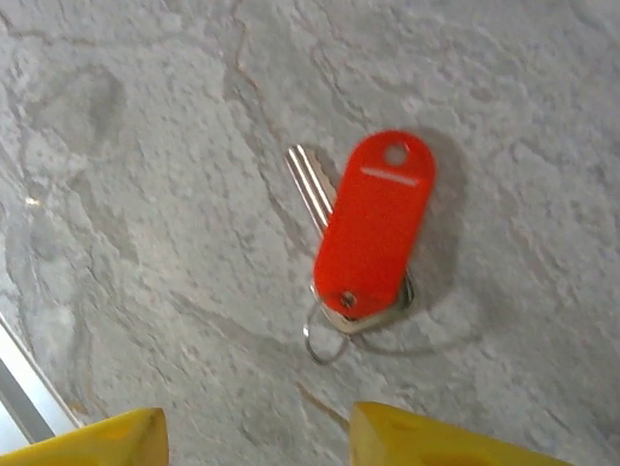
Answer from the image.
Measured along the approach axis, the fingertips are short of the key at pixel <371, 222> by 3.9 cm.
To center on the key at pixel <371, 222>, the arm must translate right.
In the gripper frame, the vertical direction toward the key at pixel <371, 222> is up.
